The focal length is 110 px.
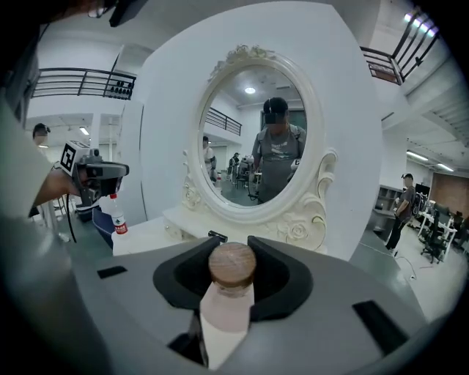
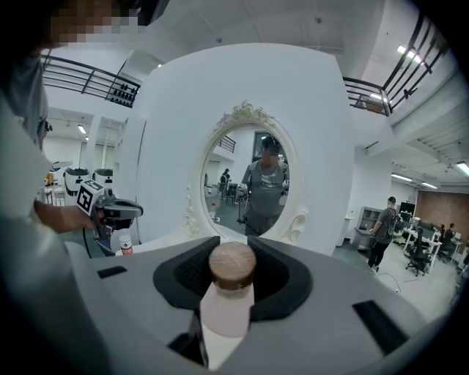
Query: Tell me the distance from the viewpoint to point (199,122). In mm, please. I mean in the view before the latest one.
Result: 469 millimeters from the camera.
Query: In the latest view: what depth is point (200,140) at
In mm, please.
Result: 583 millimeters.
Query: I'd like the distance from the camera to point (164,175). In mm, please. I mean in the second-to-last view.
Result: Roughly 744 millimeters.
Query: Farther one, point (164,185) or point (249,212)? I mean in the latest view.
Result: Point (164,185).
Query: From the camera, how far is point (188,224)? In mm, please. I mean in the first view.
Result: The depth is 443 millimeters.
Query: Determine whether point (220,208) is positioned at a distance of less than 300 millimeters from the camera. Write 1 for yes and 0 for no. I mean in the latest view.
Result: 0
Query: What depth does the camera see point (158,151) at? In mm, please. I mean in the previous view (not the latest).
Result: About 774 millimeters.
